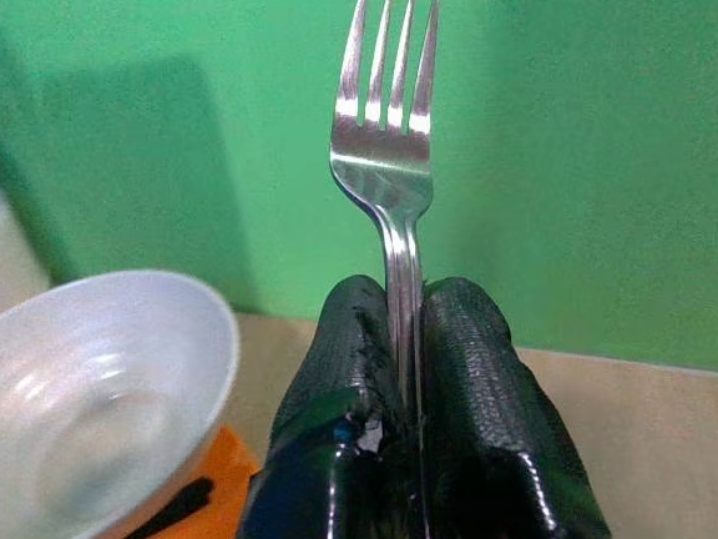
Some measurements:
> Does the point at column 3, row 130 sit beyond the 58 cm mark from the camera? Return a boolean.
false
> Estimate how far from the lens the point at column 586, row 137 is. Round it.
It's about 23 cm away.
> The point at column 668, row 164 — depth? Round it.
It's about 22 cm away.
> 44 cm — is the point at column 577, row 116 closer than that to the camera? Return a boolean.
true
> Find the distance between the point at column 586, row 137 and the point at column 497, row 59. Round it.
It comes to 5 cm.
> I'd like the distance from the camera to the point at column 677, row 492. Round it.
It's about 25 cm away.
